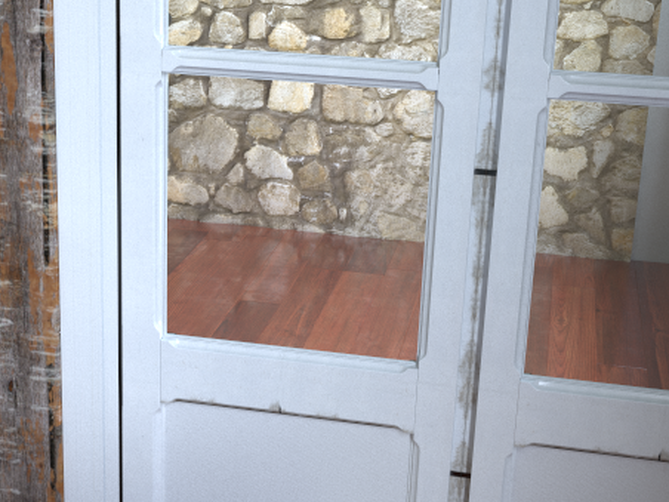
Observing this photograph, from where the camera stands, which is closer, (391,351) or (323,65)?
(323,65)

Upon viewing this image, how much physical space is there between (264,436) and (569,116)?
0.68 metres

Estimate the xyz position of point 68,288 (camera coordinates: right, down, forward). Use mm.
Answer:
(-415, 58, 2025)

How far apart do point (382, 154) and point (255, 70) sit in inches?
8.6

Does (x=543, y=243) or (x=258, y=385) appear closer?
(x=543, y=243)

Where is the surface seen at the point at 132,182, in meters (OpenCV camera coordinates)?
(-0.30, -0.10, 1.95)

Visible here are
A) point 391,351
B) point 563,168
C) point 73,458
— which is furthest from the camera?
point 73,458

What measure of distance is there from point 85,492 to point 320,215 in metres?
0.63

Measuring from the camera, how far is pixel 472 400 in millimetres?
1989

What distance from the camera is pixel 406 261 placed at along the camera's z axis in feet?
6.34

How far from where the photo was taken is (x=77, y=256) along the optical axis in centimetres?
201

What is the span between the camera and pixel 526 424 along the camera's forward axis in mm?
1958

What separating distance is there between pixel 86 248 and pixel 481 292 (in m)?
0.60

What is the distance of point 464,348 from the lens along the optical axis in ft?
6.45

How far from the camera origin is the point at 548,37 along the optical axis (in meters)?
1.79

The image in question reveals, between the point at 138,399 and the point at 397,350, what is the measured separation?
423 mm

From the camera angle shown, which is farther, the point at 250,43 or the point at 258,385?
the point at 258,385

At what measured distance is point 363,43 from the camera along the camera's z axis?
6.06 feet

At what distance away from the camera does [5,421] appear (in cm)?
211

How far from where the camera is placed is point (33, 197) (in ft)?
6.50

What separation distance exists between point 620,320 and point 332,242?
0.43 metres

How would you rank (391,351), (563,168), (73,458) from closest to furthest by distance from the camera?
(563,168) < (391,351) < (73,458)

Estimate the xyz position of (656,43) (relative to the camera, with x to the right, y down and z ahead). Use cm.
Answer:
(43, -28, 178)
